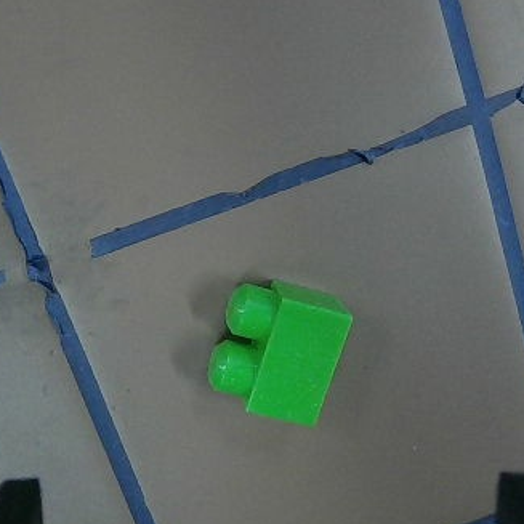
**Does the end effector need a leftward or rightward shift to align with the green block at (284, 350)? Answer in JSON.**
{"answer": "right"}

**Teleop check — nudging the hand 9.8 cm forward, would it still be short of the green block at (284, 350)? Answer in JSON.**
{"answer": true}

